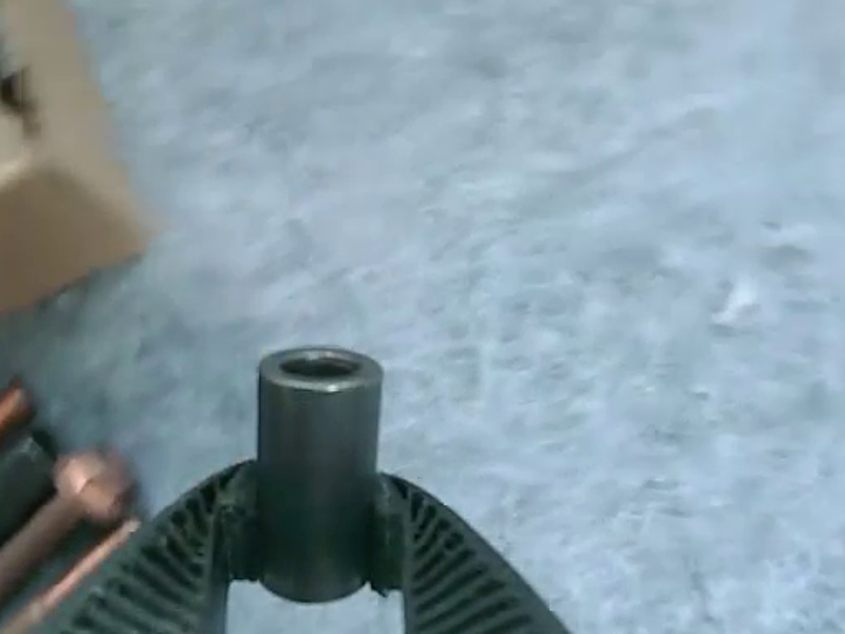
open gripper how much for the black sleeve (centimeters)? No need to be exact. 2 cm
Please estimate the real-world length of the black sleeve, taking its longest visible dimension. In centimeters, please. No need to be exact. 4 cm
How far from the camera would you say the black sleeve is (centimeters)? No need to be exact. 11 cm
